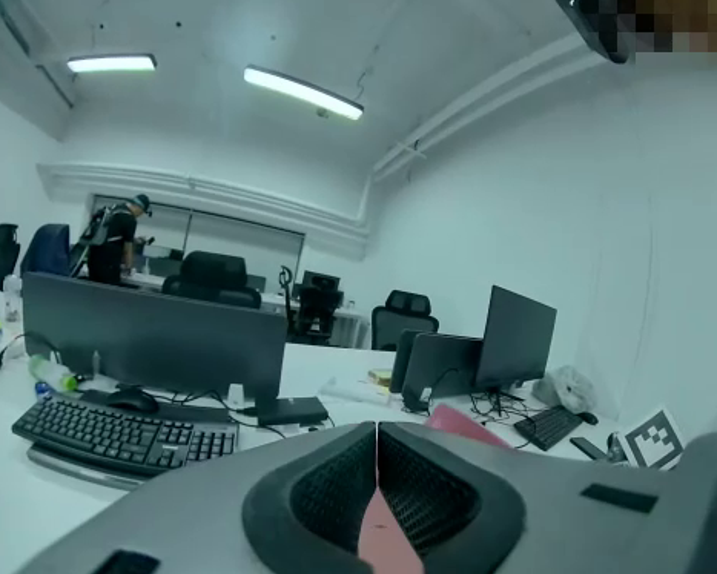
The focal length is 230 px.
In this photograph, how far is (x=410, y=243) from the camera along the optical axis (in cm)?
274.1

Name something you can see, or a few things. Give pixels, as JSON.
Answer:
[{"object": "plain white wall", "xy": [648, 257]}]

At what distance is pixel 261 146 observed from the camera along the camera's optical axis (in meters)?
2.995

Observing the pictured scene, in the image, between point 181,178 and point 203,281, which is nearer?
point 203,281

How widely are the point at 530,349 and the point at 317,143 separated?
146.92 inches

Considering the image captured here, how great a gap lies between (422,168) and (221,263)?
2686 millimetres

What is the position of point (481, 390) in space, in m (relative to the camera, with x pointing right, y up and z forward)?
(0.540, -0.453, 0.876)

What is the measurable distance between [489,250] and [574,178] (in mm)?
816

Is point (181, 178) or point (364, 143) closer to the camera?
point (181, 178)

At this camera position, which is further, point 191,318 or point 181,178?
point 181,178

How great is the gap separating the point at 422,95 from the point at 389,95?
377 millimetres

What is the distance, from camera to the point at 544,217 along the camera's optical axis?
127.9cm

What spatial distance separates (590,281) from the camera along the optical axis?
37.29 inches

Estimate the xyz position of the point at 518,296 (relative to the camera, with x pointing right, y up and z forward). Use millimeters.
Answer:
(599, -28, 758)

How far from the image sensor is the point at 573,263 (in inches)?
41.63

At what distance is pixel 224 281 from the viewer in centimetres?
113.4

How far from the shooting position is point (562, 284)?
1101 mm

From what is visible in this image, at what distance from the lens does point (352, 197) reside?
11.708ft
